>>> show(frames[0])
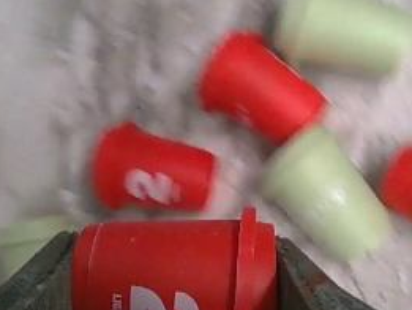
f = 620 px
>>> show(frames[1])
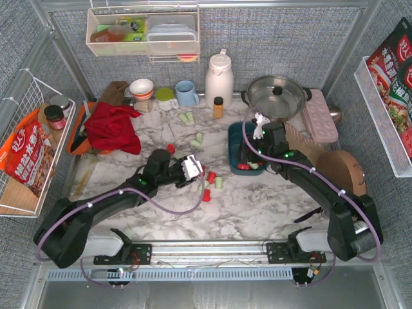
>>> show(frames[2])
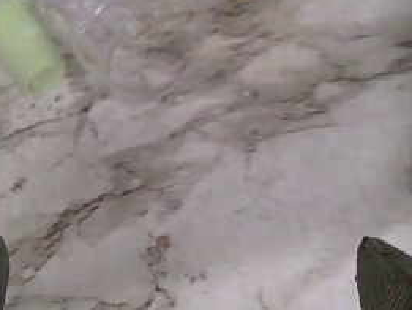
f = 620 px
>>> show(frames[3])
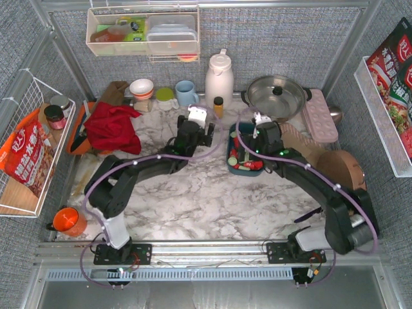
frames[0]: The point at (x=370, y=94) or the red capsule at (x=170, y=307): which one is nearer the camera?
red capsule at (x=170, y=307)
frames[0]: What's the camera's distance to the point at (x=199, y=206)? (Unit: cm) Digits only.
23.5
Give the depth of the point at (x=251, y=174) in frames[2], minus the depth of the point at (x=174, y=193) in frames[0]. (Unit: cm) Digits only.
6.5
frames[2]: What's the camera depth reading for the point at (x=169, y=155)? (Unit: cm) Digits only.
30.3
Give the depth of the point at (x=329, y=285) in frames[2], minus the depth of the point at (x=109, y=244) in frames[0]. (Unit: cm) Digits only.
13.9
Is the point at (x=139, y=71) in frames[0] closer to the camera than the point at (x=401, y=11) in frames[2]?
Yes.
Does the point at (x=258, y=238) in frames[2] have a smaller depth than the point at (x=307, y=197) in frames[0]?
No.
